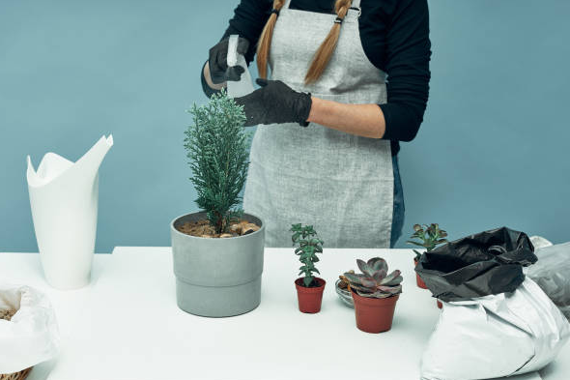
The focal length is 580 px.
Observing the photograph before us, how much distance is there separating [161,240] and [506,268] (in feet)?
5.79

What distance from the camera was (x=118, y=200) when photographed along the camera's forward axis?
2372 mm

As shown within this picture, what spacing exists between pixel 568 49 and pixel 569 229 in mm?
725

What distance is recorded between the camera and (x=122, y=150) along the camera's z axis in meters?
2.33

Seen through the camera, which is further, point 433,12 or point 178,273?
point 433,12

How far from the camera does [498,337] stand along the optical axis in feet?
2.82

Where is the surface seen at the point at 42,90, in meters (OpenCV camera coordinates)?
(-0.95, -0.39, 2.26)

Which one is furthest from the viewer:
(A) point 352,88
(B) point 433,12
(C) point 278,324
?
(B) point 433,12

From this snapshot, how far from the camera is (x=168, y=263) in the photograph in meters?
1.33

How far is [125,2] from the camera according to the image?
7.26ft

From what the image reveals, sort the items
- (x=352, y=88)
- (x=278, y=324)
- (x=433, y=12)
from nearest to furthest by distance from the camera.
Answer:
(x=278, y=324) → (x=352, y=88) → (x=433, y=12)

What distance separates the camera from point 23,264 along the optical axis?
1.31 meters

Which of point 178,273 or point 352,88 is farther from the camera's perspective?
point 352,88

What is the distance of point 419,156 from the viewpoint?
7.56 feet

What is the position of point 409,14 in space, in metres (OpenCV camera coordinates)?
(0.33, -0.47, 1.53)

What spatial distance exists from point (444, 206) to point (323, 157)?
87cm

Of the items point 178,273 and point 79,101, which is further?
point 79,101

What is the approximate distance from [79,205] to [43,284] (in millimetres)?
209

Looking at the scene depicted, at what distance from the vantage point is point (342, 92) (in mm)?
1689

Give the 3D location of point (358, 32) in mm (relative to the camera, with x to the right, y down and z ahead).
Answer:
(207, -441, 1609)

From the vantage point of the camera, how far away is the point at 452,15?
2179mm

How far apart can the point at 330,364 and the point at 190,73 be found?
161cm

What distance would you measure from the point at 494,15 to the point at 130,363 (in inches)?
74.0
